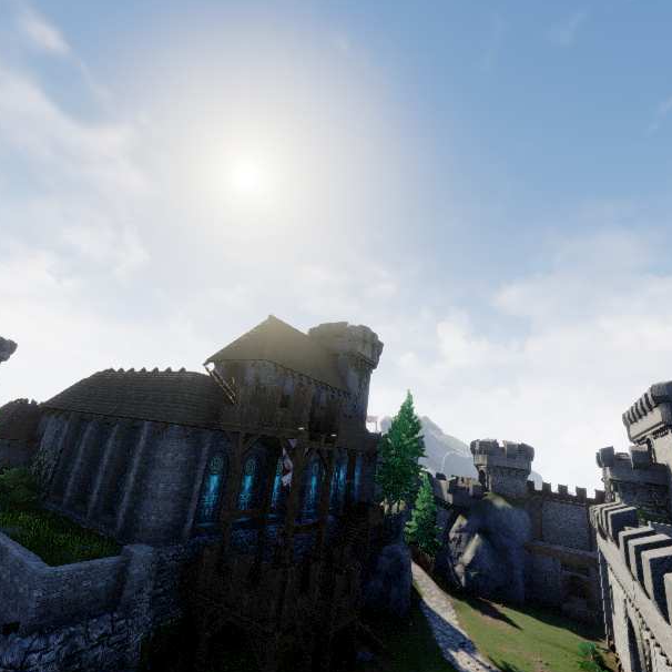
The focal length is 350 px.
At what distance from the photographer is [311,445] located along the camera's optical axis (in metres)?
17.6

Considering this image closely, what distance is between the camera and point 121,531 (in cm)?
1797

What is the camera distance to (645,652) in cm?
1831

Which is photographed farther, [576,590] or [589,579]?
[576,590]

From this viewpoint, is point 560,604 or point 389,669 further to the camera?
point 560,604

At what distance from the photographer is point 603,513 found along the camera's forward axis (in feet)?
76.3

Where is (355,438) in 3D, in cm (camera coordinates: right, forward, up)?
(192, 3676, -1074)

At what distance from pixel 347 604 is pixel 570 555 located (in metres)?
34.9

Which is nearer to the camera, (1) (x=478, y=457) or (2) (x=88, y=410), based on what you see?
(2) (x=88, y=410)

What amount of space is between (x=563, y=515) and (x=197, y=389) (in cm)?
5111

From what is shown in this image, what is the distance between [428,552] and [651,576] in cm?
4817

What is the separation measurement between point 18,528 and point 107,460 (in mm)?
4560

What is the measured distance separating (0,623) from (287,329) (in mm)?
27200

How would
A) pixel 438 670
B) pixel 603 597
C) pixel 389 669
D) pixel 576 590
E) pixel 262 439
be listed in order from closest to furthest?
pixel 262 439 → pixel 389 669 → pixel 438 670 → pixel 603 597 → pixel 576 590

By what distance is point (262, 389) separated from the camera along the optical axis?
95.9 feet

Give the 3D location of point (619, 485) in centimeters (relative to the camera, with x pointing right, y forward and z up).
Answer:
(3116, 3991, -1661)

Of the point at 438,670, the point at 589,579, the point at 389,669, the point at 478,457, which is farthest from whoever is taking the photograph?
the point at 478,457

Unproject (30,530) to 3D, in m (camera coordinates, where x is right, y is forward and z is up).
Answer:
(-14.40, 16.44, -9.22)

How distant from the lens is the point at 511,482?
4985 cm

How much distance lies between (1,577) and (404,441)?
32.1 metres

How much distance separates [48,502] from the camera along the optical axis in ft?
72.9

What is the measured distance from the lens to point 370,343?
4633 centimetres

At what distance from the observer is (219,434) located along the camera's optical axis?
21449 mm
